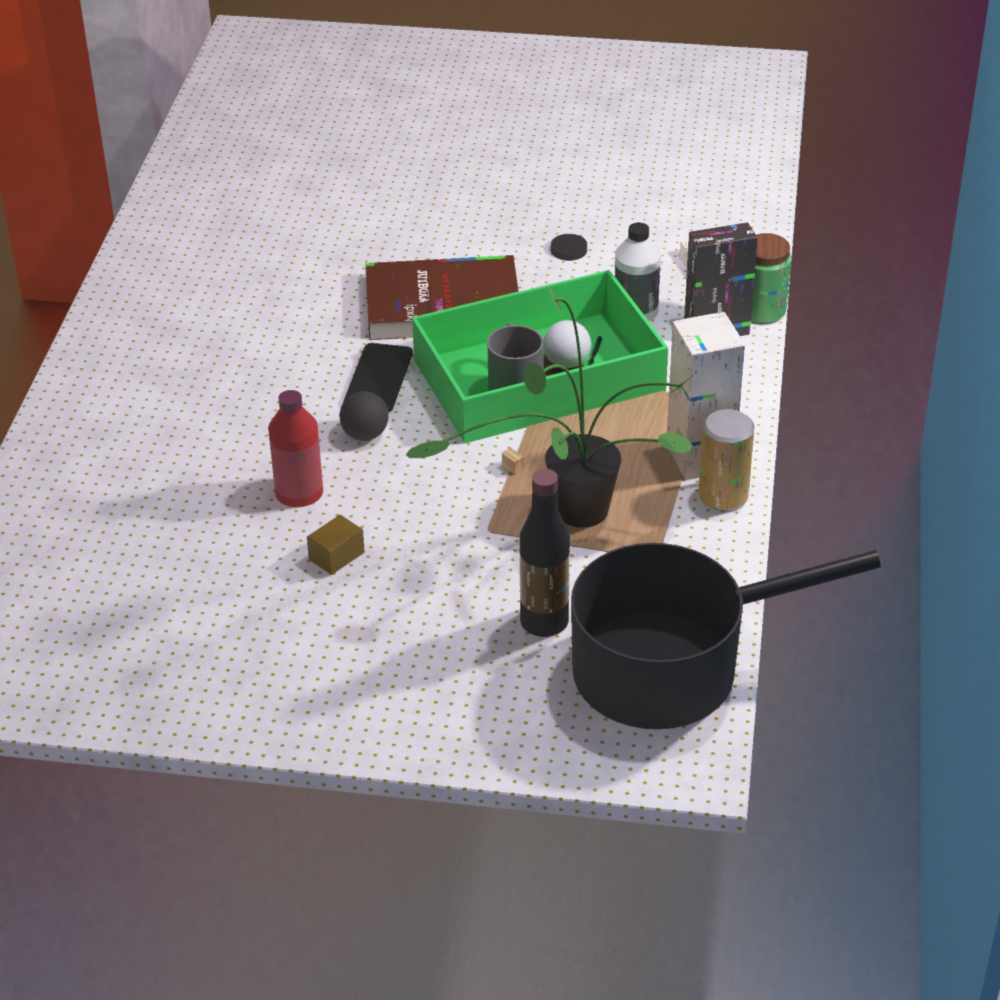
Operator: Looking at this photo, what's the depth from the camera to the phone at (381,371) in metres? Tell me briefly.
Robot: Its depth is about 3.00 m.
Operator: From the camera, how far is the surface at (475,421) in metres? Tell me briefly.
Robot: The depth is 2.87 m.
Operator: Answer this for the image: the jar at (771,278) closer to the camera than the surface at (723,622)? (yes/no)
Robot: No.
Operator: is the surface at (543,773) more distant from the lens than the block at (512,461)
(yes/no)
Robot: No.
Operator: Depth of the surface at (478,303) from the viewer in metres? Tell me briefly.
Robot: Its depth is about 3.00 m.
